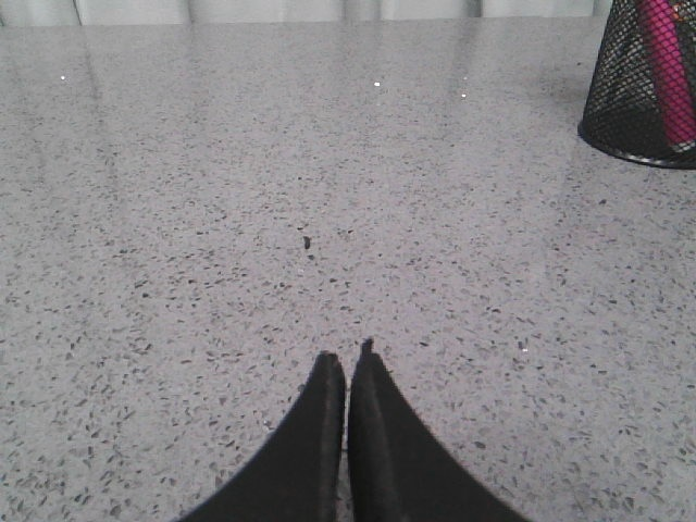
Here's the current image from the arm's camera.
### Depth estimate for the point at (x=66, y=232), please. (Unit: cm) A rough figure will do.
It's about 24 centimeters away.

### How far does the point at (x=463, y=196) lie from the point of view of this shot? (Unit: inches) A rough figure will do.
11 inches.

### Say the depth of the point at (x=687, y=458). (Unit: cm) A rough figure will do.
That's 15 centimeters.

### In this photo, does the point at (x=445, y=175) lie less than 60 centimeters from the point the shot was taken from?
Yes.

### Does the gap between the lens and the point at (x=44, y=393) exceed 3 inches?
Yes.

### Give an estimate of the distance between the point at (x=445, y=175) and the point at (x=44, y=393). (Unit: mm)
roughly 205 millimeters

